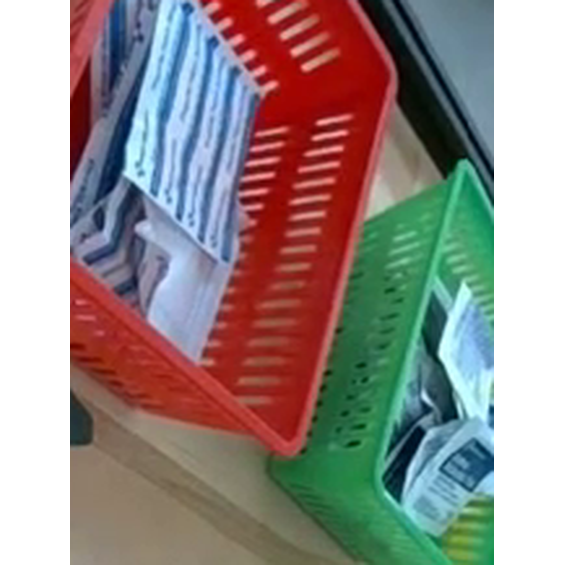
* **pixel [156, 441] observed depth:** 27.9 centimeters
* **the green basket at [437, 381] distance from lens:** 34.1 centimeters
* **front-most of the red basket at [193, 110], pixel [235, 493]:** the red basket at [193, 110]
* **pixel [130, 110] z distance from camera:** 24.1 centimeters
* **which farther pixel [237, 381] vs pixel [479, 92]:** pixel [479, 92]
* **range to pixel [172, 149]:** 25.3 centimeters
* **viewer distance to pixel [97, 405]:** 26.1 centimeters
